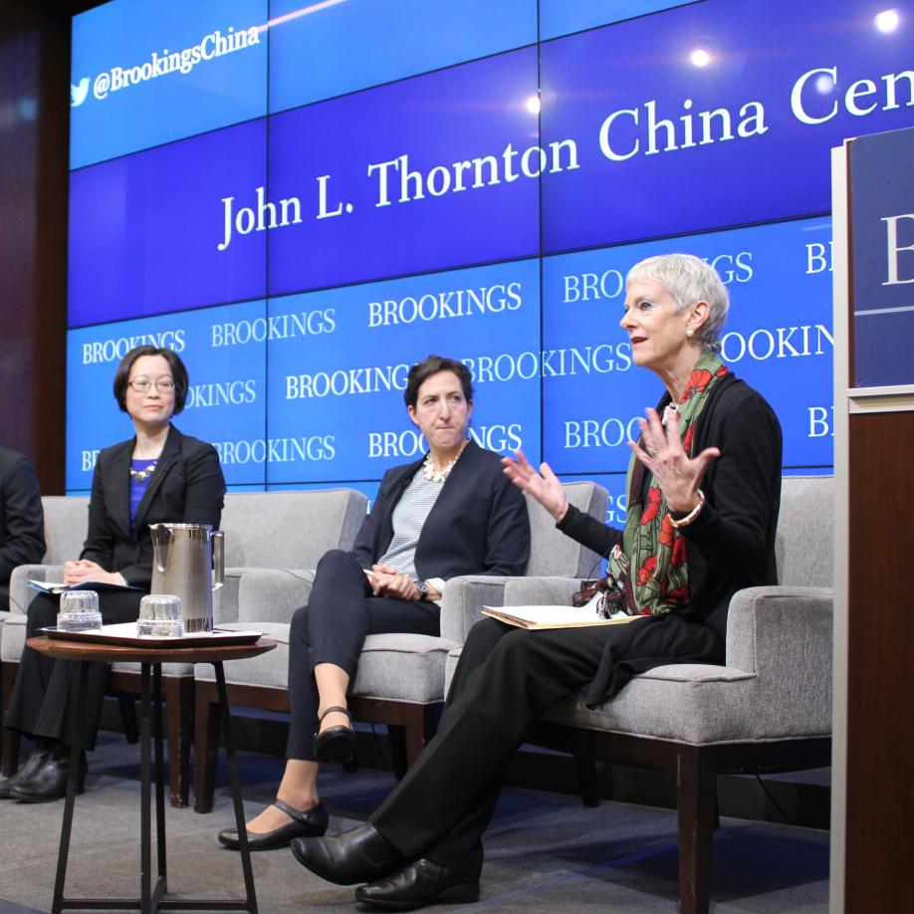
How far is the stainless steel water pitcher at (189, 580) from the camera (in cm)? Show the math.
Opposite edges: (188, 523), (188, 632)
True size: about 19.1 cm
Size in pixels = 632 - 523 = 109 px
Focal length: about 1290 px
Depth = focal length * true size / size in pixels = 1290 * 19.1 / 109 = 226.0 cm
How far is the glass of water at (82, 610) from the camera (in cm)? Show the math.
Opposite edges: (56, 615), (102, 615)
True size: about 8.1 cm
Size in pixels = 102 - 56 = 46 px
Depth = focal length * true size / size in pixels = 1290 * 8.1 / 46 = 227.2 cm
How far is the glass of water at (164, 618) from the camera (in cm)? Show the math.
Opposite edges: (137, 620), (184, 619)
True size: about 8.0 cm
Size in pixels = sqrt((184 - 137)^2 + (620 - 619)^2) = 47 px
Depth = focal length * true size / size in pixels = 1290 * 8.0 / 47 = 219.6 cm
